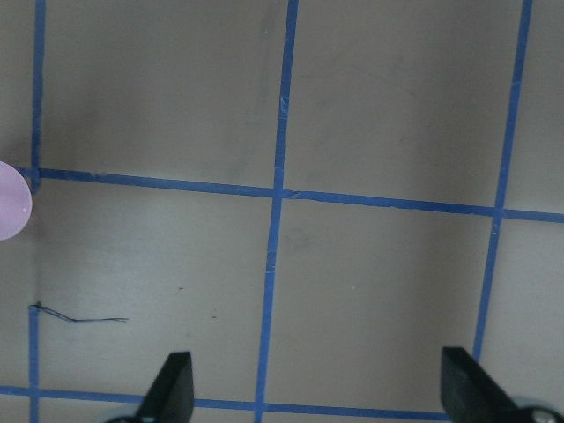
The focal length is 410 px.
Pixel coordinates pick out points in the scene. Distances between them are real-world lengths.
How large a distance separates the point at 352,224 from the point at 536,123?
0.218 metres

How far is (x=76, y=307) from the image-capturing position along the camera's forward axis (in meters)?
0.433

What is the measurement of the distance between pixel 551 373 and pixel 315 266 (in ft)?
0.985

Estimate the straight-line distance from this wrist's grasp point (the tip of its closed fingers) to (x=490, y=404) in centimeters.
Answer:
6.7

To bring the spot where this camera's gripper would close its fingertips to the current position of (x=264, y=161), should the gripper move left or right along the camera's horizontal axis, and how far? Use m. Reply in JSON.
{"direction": "left", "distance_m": 0.031}

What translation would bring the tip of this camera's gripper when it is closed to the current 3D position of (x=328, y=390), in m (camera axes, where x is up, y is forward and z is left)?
(-0.142, 0.297, -0.038)

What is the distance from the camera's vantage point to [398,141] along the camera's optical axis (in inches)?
16.66

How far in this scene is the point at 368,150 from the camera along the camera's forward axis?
42.3 centimetres

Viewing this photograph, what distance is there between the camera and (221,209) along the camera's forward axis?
425 mm

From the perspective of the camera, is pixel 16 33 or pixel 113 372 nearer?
pixel 16 33

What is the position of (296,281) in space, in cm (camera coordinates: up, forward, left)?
(-7.5, 43.9, -1.4)

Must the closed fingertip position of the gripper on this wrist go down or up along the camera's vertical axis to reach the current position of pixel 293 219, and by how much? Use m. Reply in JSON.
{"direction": "up", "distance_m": 0.049}

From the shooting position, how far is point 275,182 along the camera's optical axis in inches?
16.68

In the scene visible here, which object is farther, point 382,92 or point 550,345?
point 550,345

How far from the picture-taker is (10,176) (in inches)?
16.05

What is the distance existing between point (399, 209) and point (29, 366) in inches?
16.98

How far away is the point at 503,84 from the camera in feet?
1.376

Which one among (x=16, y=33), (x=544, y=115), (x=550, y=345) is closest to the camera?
(x=16, y=33)

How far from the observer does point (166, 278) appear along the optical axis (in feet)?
1.419

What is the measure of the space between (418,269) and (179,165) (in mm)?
275

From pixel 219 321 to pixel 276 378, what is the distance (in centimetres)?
9.0

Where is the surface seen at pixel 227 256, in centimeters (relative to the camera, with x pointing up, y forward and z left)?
(-4.7, 43.2, 5.9)

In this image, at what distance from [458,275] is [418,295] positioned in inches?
1.93

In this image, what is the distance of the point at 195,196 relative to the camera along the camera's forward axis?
422 mm

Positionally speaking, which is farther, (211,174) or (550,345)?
(550,345)

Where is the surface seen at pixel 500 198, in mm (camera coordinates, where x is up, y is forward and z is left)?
(14, 435, -230)

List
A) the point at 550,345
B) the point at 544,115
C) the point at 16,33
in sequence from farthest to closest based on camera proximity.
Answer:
the point at 550,345 > the point at 544,115 > the point at 16,33
